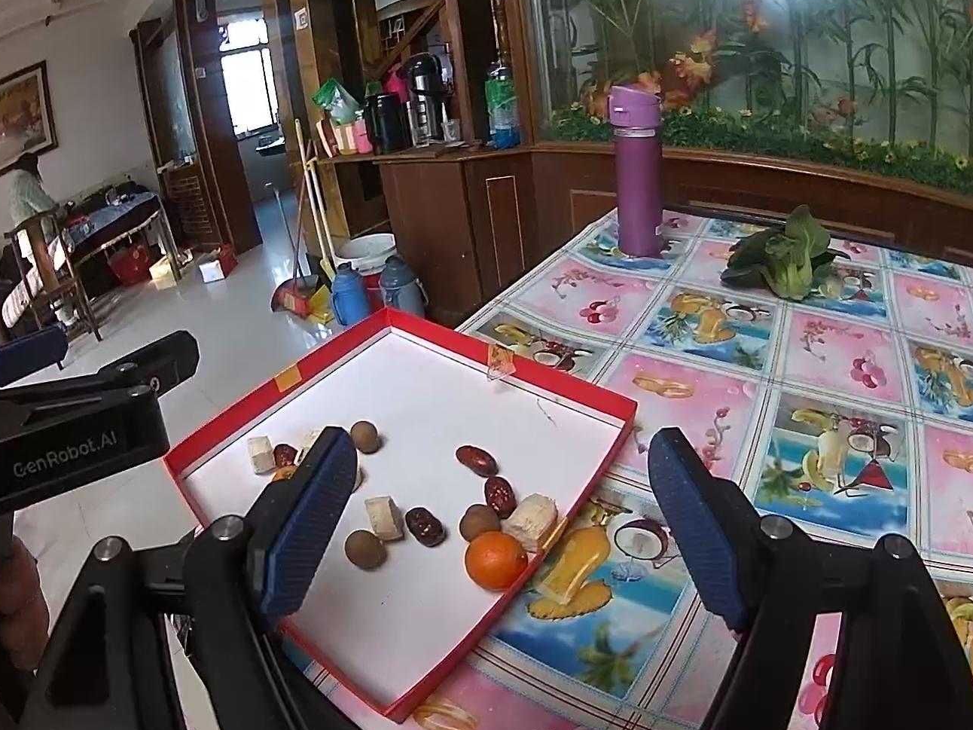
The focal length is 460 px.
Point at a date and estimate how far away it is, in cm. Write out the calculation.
Position in the image: (471, 456)
Edges: (459, 447), (497, 472)
Apparent size = √((497 - 459)² + (472 - 447)²) = 45 px
Physical size ≈ 3.1 cm
Depth = focal length × physical size / apparent size = 460 × 3.1 / 45 = 31.7 cm
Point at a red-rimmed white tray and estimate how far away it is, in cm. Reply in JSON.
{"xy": [388, 630], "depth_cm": 20.3}
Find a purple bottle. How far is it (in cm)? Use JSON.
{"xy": [635, 117], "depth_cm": 51.5}
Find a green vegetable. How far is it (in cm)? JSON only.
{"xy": [777, 259], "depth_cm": 44.1}
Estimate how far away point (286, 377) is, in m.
0.365
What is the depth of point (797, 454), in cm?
27.8
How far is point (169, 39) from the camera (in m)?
2.883
